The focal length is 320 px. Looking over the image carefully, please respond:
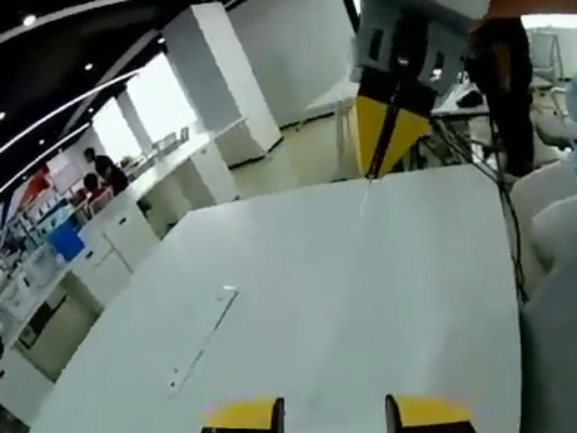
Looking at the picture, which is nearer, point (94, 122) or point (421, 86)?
point (421, 86)

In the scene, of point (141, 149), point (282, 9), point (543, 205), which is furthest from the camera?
point (141, 149)

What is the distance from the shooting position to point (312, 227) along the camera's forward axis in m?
0.798

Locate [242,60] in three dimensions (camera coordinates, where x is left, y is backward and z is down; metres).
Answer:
(0.717, -4.115, -2.251)

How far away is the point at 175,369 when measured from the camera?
1.854 feet

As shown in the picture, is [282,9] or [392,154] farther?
[282,9]

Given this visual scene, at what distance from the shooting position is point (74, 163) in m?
5.364

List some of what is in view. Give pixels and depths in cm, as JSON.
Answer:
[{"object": "white table", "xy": [353, 281], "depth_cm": 57.2}]

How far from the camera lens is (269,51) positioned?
4.482 m

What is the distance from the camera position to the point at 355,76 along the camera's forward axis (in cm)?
19.1

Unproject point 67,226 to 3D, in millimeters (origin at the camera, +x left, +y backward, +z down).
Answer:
(1730, -2008, 17)

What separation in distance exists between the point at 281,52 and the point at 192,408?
490.6 cm

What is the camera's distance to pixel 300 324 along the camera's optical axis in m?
0.537

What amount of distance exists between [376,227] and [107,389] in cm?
76.7

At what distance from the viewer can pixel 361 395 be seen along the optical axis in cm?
37.1

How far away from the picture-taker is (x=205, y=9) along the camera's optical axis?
3617 mm

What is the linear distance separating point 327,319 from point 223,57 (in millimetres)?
4147

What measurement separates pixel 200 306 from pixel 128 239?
198.9 cm
